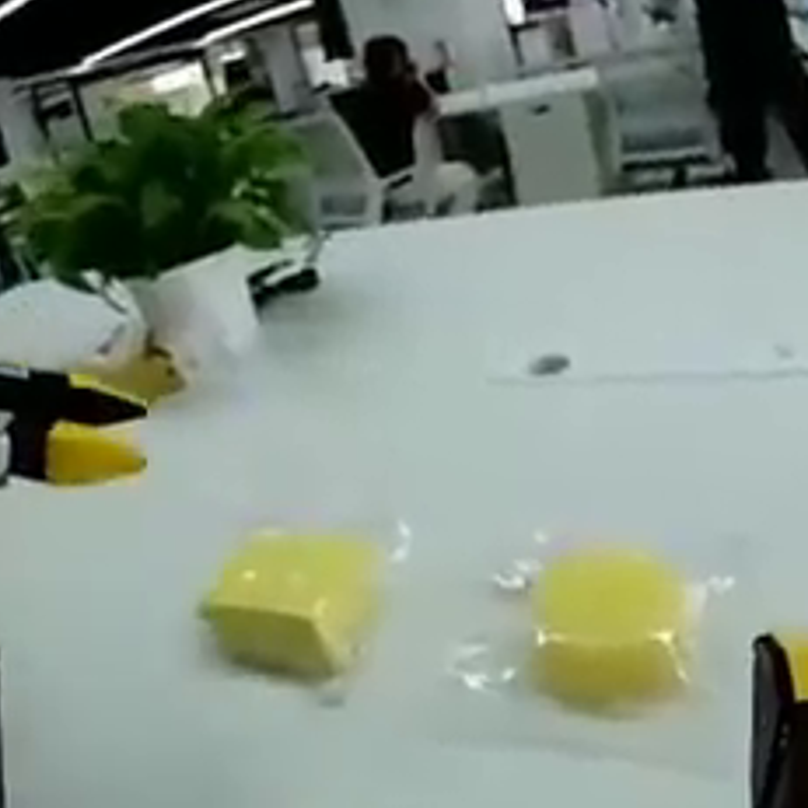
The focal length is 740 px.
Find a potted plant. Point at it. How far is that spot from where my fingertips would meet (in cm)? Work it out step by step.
Where the fingertips would meet: at (438, 628), depth ≈ 12.8 cm
Potted plant: at (155, 208), depth ≈ 76.6 cm
Ahead = object depth - fingertip depth = 76.6 - 12.8 = 63.8 cm
Right of the fingertips ≈ -24.9 cm
Down from the fingertips ≈ -18.4 cm
Distance = sqrt(ahead^2 + right^2 + down^2) = sqrt(63.8^2 + (-24.9)^2 + (-18.4)^2) = 70.9 cm
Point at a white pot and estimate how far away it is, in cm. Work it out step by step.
Pixel: (197, 306)
Opposite edges: (152, 332), (248, 299)
Apparent span = sqrt((248 - 152)^2 + (332 - 299)^2) = 102 px
Actual span ≈ 12.6 cm
Distance from the camera = focal length * actual span / apparent span = 740 * 12.6 / 102 = 91.4 cm
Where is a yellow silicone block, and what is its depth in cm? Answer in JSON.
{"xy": [288, 610], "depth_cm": 37.3}
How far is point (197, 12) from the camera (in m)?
5.363
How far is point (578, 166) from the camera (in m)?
3.148
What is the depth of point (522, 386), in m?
0.631
